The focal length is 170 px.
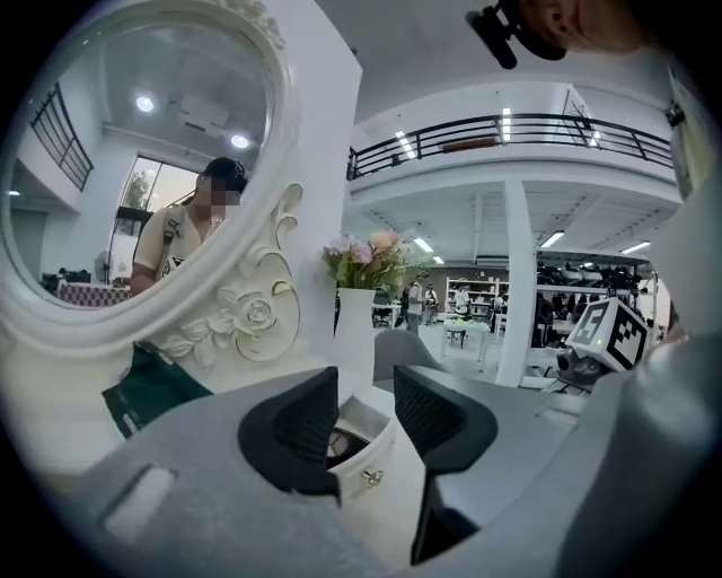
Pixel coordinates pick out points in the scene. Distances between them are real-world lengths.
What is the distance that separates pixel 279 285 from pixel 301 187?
0.18 metres

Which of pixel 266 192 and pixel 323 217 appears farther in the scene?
pixel 323 217

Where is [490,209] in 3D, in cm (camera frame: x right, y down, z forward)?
(210.1, -125.5, 231.2)

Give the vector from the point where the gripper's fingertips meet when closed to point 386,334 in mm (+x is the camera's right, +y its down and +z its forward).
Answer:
(118, 219, 798)

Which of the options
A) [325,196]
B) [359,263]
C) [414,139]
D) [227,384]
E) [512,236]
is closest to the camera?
[227,384]

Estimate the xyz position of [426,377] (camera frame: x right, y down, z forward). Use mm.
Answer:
(33, 48, 78)

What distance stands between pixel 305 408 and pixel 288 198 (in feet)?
0.99

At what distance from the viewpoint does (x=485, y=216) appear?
8.399ft

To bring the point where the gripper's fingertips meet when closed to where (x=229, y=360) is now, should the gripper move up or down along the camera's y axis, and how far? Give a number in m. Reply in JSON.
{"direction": "down", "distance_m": 0.056}

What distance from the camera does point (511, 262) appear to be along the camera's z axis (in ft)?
4.94

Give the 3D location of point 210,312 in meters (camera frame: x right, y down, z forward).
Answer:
(-0.203, 0.036, 0.181)

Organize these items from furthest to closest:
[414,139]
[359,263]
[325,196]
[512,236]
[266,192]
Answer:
[414,139], [512,236], [325,196], [359,263], [266,192]

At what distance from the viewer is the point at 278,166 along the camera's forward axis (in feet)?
0.77

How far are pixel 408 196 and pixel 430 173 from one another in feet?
1.50

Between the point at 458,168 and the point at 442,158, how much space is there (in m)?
0.26

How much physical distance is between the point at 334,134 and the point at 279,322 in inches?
19.64

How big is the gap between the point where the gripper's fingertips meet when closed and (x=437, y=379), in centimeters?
4.7

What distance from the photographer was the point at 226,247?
0.19 meters

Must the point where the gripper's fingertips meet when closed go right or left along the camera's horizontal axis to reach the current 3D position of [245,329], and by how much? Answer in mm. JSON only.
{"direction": "left", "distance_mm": 175}

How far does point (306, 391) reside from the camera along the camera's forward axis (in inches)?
2.71

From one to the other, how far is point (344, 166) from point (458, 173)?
2136 millimetres

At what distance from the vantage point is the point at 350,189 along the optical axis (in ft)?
9.06

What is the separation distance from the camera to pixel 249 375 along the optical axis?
0.21 meters

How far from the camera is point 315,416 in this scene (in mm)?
75

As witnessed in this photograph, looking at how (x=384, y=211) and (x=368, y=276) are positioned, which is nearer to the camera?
(x=368, y=276)

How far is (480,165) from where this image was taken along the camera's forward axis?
1.61 meters

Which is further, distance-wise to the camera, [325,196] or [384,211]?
[384,211]
